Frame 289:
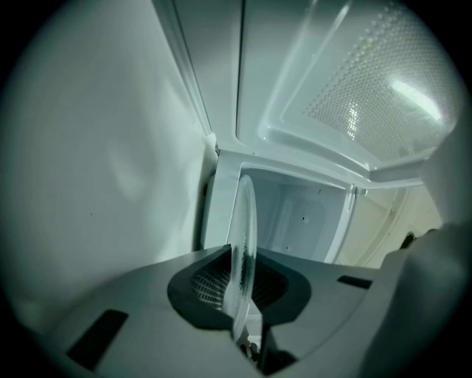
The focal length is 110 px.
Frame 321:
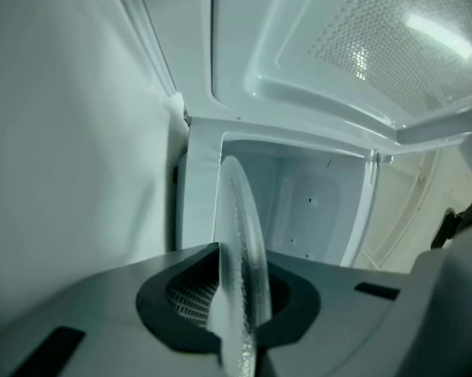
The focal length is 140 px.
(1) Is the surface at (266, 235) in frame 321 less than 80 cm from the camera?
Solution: Yes.
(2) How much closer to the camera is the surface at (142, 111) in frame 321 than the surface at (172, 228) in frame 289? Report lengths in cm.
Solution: 2.6
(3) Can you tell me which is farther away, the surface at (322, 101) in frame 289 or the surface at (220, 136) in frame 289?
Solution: surface at (220, 136) in frame 289
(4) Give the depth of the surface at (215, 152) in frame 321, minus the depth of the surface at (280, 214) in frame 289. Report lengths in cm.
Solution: -25.4
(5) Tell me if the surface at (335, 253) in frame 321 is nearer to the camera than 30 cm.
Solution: Yes.
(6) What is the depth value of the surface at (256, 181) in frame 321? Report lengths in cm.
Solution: 37.9
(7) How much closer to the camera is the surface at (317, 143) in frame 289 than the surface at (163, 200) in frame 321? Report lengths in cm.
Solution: 4.4
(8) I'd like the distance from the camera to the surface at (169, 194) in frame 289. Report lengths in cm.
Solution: 8.4
